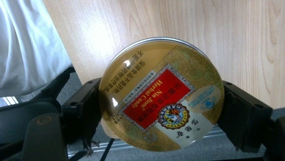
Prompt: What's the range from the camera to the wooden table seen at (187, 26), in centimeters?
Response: 23.7 centimeters

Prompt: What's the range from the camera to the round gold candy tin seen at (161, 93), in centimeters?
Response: 7.8 centimeters

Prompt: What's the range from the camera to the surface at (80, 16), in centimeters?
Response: 23.2 centimeters

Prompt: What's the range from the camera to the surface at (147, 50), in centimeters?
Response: 7.2 centimeters

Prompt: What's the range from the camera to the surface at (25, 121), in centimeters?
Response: 30.8 centimeters

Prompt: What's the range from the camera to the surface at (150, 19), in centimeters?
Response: 23.3 centimeters

